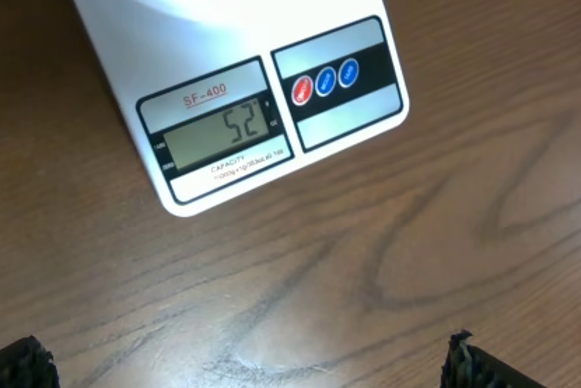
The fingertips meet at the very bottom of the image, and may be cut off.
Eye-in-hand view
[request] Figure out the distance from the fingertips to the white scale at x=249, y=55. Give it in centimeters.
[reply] ~17.3 centimeters
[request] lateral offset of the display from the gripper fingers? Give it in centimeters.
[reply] 0.8 centimeters left
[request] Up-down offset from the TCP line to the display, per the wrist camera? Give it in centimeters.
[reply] 0.9 centimeters up
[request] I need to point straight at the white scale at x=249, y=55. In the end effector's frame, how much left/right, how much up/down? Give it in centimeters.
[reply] 0.1 centimeters left; 4.2 centimeters up
